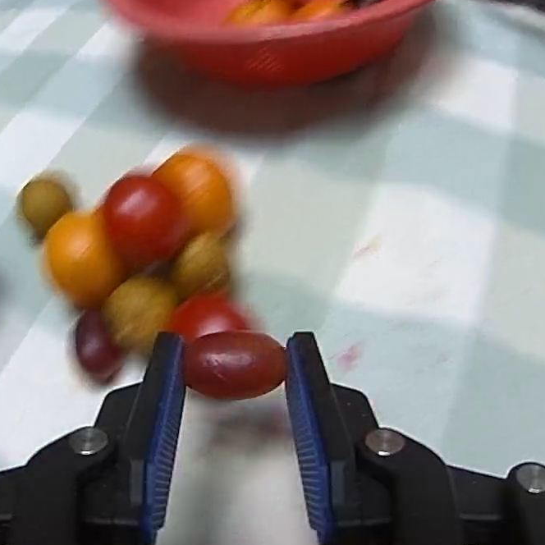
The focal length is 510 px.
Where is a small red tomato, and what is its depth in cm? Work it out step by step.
Location: (224, 363)
Opposite edges: (234, 332), (234, 399)
Size in the image = 399 - 332 = 67 px
True size ≈ 1.7 cm
Distance from the camera = focal length · true size / size in the image = 510 · 1.7 / 67 = 12.9 cm
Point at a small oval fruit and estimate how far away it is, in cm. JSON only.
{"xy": [47, 196], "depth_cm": 20.6}
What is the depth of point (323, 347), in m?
0.17
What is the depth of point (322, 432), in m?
0.08
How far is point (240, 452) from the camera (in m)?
0.15
